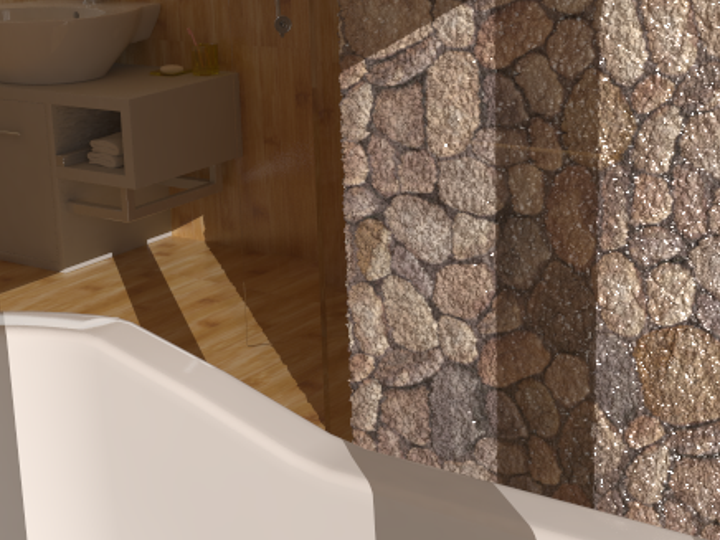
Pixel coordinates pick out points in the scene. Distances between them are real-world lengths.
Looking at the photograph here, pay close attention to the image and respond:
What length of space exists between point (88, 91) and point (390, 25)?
1.84 meters

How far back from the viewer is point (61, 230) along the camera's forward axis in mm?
4444

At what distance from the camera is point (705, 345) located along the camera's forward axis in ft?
8.14

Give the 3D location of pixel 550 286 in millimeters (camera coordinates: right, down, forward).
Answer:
(334, 29, 2622)

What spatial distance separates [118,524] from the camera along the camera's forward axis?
1.85m

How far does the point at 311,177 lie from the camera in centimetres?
365

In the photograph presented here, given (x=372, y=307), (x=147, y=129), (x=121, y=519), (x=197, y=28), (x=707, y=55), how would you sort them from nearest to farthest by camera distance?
(x=121, y=519)
(x=707, y=55)
(x=372, y=307)
(x=147, y=129)
(x=197, y=28)

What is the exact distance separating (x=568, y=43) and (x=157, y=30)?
245cm

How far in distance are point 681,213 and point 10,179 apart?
2.64 metres

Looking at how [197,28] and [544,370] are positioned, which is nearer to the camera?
[544,370]

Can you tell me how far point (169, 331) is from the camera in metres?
3.94

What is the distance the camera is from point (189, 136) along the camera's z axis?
438 centimetres

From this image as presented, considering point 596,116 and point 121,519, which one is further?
point 596,116

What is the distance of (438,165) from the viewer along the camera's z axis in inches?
106

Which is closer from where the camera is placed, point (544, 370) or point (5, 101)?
point (544, 370)

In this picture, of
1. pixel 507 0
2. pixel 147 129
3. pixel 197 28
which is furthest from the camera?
pixel 197 28

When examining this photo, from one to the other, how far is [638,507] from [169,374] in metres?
1.17

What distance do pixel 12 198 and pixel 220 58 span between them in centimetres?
79

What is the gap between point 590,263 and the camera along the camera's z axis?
2.57m

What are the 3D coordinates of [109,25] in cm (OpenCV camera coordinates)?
(-76, -74, 440)

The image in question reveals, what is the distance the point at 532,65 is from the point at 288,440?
1.06 m

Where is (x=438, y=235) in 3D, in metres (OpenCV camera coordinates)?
(0.14, -0.06, 2.73)

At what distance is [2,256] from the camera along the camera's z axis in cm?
464
